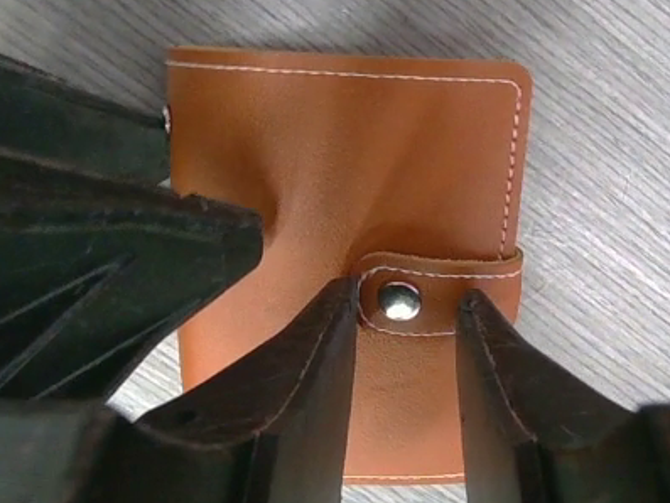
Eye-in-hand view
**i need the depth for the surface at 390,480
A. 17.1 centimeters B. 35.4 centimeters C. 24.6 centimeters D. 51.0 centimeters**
A.

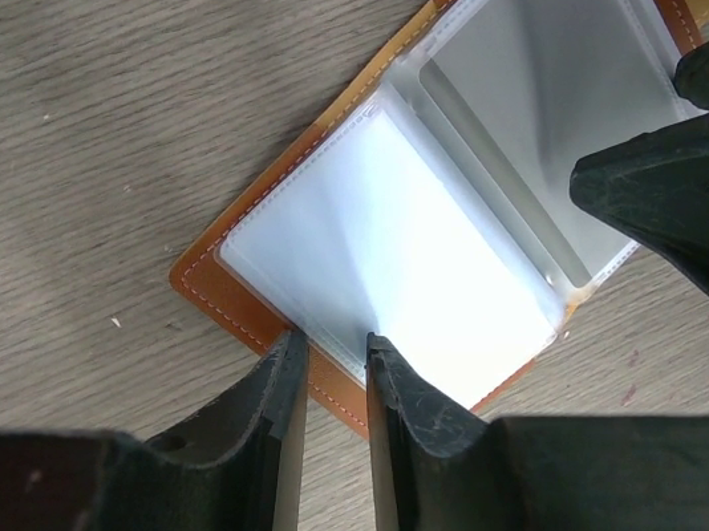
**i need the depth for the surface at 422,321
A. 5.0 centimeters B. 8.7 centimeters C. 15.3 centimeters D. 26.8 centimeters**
C.

